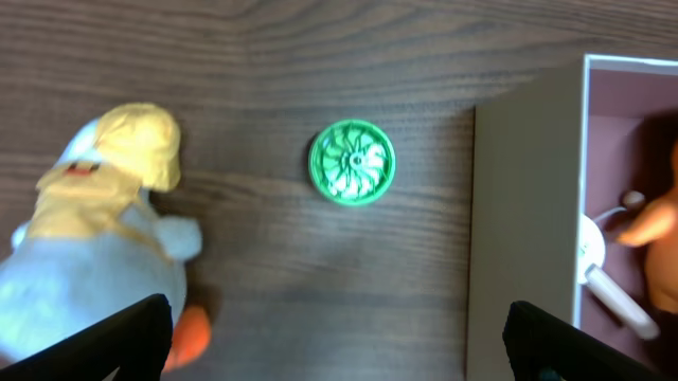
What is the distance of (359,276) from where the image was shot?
0.226m

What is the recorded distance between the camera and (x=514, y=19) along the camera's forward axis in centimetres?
23.9

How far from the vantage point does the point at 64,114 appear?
205 millimetres

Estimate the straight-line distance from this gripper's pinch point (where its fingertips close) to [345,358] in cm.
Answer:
15.1

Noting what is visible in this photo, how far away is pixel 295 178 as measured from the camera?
22.1 centimetres

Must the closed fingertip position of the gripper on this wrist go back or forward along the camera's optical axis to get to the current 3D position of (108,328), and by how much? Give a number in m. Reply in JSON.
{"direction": "back", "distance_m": 0.024}

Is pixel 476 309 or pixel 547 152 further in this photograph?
pixel 476 309

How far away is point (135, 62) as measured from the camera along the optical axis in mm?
210

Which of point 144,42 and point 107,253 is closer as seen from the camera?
point 107,253

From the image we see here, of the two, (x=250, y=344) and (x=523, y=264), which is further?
(x=250, y=344)

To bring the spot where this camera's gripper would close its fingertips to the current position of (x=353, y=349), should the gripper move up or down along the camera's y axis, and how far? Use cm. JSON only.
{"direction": "down", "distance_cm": 7.1}

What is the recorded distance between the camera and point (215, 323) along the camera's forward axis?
0.216 meters

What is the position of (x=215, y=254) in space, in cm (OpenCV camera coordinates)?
(-7.8, 3.9, 21.6)

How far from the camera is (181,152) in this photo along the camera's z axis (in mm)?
213

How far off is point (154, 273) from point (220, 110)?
10.6 centimetres

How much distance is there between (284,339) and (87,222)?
0.432 ft

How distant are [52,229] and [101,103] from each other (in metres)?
0.098

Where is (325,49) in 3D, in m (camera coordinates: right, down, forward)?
(-0.009, -0.093, 0.224)

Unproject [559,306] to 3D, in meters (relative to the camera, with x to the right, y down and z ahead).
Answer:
(0.097, 0.051, 0.151)

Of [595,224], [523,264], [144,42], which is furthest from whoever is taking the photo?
[595,224]

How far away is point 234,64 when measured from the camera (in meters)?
0.217

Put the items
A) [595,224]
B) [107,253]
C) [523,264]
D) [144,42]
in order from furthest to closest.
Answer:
[595,224], [144,42], [523,264], [107,253]

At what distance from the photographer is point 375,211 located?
0.746ft

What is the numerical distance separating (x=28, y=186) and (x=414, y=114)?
9.55 inches

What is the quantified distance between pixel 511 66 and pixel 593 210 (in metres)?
0.119

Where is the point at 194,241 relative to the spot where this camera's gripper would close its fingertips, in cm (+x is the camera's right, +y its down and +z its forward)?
(-7.3, -0.8, 7.9)

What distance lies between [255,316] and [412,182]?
0.440 ft
